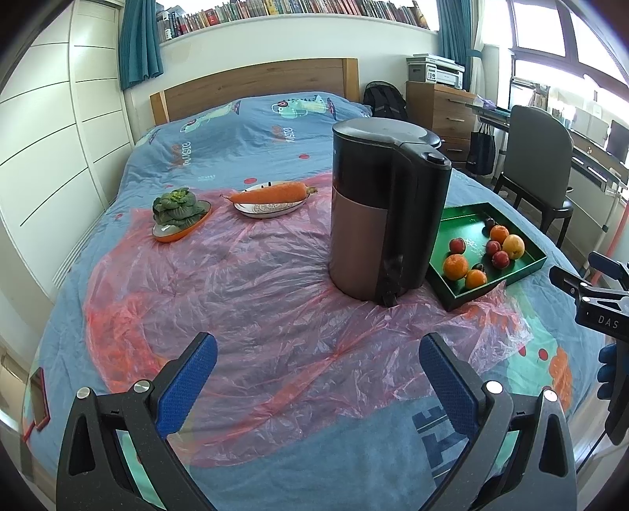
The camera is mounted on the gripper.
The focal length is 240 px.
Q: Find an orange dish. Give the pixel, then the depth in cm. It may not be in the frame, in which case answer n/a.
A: [181, 233], 49.5 cm
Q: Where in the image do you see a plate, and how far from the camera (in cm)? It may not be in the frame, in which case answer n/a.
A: [270, 210], 54.4 cm
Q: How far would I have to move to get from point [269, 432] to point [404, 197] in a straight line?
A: 28.5 cm
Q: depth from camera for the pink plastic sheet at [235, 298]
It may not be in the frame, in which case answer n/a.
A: 36.2 cm
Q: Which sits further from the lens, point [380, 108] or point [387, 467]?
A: Point [380, 108]
